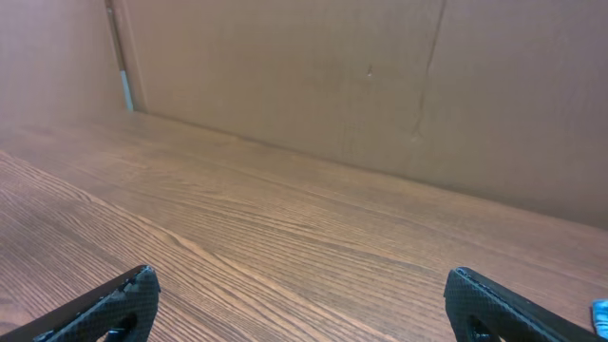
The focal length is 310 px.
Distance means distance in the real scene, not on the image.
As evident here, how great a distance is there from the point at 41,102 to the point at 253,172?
2.227 ft

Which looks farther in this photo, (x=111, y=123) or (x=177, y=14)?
(x=111, y=123)

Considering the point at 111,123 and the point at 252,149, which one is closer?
the point at 252,149

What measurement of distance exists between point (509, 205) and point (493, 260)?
190mm

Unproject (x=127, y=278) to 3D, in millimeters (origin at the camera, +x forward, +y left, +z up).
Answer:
(81, 46, -29)

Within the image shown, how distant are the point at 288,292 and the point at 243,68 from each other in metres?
0.537

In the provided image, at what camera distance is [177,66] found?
2.700 ft

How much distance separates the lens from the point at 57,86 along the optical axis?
0.855 metres

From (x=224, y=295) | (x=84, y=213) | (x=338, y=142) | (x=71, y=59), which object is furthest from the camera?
(x=71, y=59)

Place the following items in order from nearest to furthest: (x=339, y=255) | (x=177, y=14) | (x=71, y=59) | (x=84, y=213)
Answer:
1. (x=339, y=255)
2. (x=84, y=213)
3. (x=177, y=14)
4. (x=71, y=59)

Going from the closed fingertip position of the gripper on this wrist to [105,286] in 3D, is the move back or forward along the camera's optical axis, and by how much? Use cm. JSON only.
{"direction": "back", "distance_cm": 1.9}

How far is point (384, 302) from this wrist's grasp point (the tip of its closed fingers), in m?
0.277

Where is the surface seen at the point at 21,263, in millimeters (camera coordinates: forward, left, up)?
(357, 327, -109)

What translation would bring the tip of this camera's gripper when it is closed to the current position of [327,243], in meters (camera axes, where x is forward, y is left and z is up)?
(0.327, -0.036, -0.066)

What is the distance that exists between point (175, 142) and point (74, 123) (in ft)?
1.138

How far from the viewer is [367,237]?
1.444 ft

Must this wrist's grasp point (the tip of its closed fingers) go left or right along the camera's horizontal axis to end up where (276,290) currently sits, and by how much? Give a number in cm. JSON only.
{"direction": "left", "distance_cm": 2.7}

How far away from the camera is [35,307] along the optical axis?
30.4 cm

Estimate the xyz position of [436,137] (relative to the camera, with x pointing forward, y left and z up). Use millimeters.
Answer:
(557, -245, 59)

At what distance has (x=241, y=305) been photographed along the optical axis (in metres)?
0.320

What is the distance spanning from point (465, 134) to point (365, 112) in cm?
18.3

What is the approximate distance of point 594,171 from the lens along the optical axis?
46.2cm

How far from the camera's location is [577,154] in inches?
18.24

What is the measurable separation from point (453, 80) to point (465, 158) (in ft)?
0.463

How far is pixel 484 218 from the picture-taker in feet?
1.637

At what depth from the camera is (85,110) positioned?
3.063ft

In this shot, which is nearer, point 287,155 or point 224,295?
point 224,295
